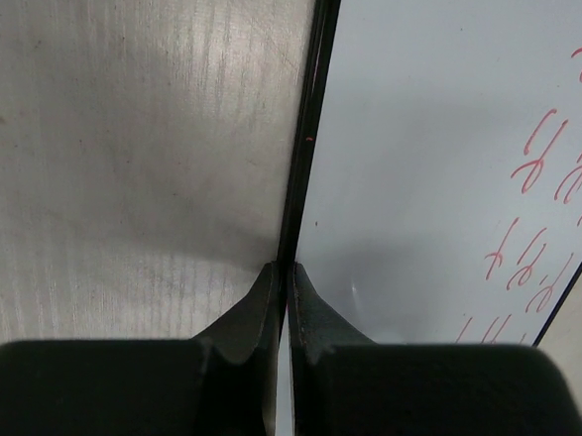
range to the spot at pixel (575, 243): 21.2 cm
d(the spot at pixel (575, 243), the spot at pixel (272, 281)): 18.6 cm
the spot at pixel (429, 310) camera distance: 19.4 cm
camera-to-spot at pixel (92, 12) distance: 9.1 cm
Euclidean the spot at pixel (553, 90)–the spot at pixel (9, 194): 18.9 cm
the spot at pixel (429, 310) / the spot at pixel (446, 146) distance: 8.9 cm
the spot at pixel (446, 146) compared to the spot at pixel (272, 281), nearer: the spot at pixel (272, 281)
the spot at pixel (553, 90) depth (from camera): 15.1 cm
